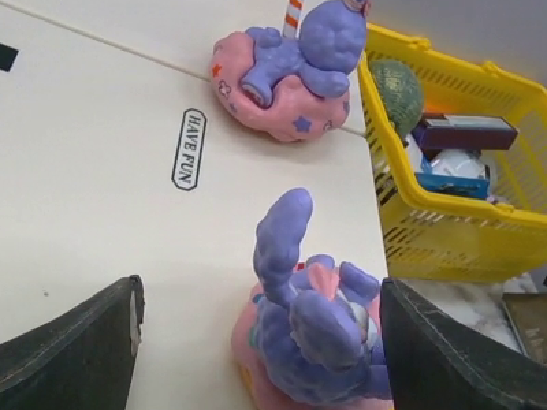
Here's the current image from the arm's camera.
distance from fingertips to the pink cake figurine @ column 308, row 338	49 mm
